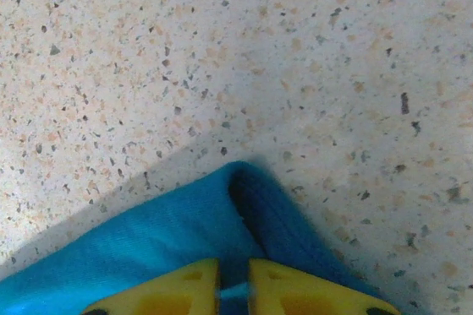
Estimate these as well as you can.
tool tip to the cloth @ (233, 216), distance please
1.7 cm.

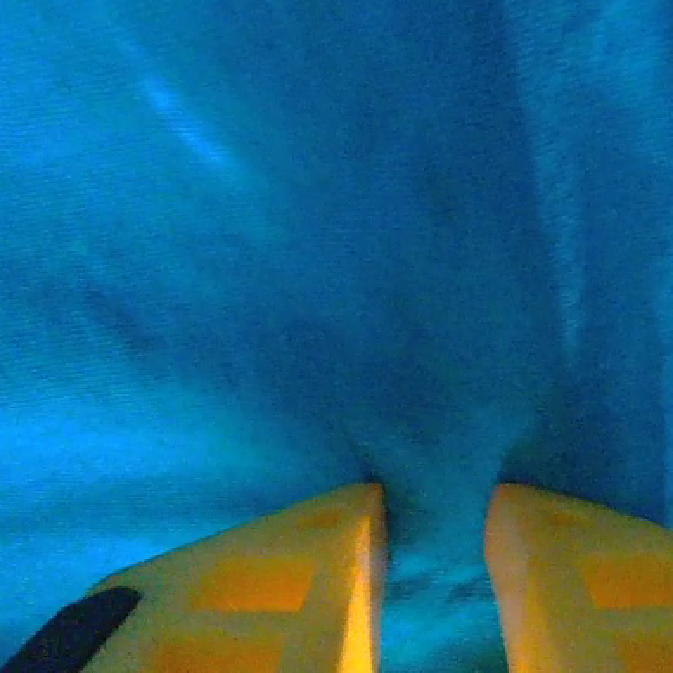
tool tip to the cloth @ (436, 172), distance please
Options: 8.6 cm | 4.8 cm
4.8 cm

